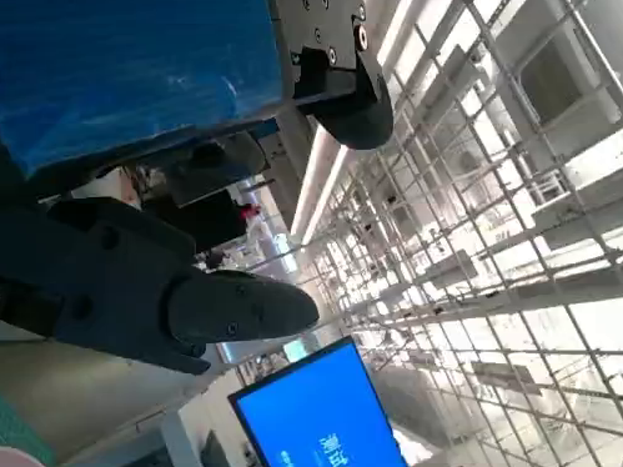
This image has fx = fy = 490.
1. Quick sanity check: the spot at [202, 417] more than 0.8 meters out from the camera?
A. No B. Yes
B
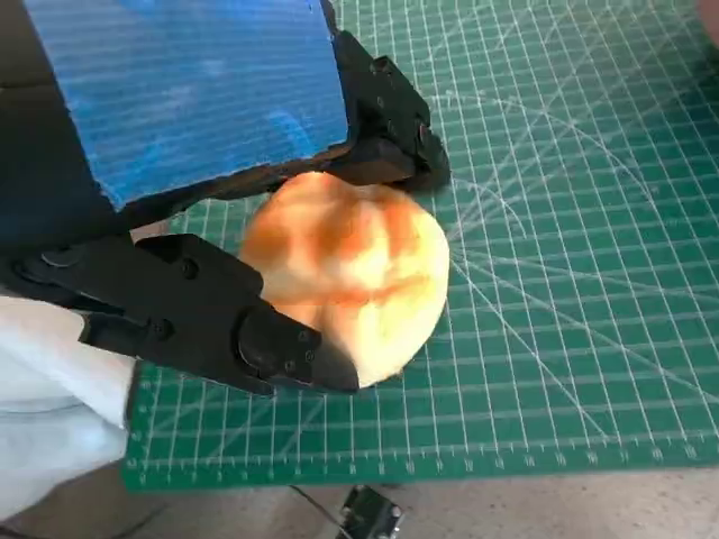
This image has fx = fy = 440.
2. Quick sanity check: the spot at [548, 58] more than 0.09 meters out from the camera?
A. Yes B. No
A
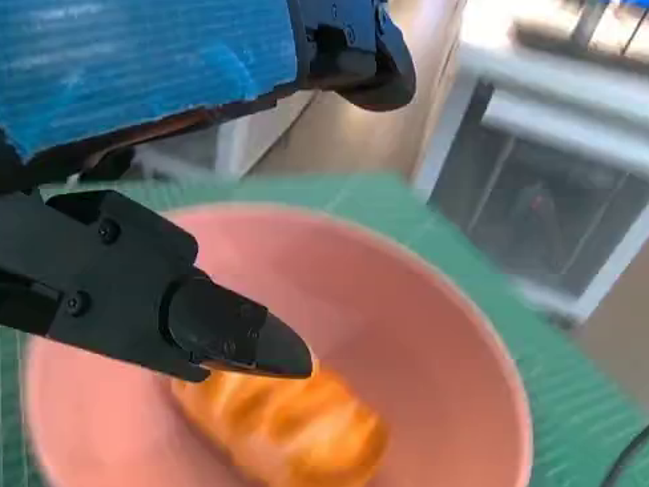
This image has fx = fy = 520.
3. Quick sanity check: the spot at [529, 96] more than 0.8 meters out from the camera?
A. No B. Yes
B
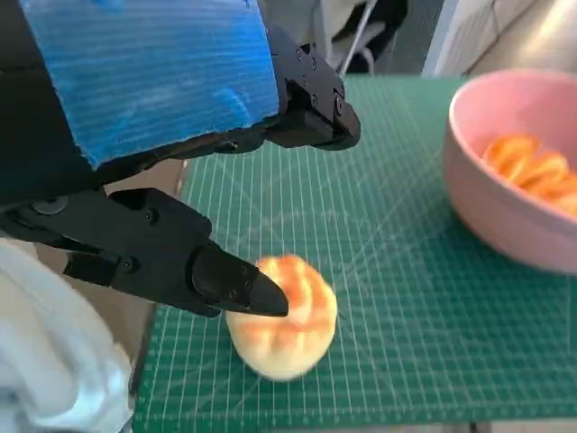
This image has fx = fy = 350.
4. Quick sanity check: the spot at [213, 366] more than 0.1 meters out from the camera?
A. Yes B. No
A
